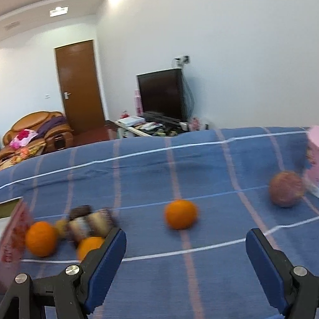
Question: Can I get the width of the single orange near (x=180, y=214)? (Unit: centimeters) Leave out the unit.
Answer: 3.9

Question: What's the camera depth reading for the single orange near (x=180, y=214)? (Unit: centimeters) Leave out the unit.
Answer: 21.6

Question: Tell me how far it is between the single orange near (x=180, y=214) and the reddish-brown round fruit near (x=287, y=189). (Unit: centimeters) Leave out the unit.
Answer: 13.3

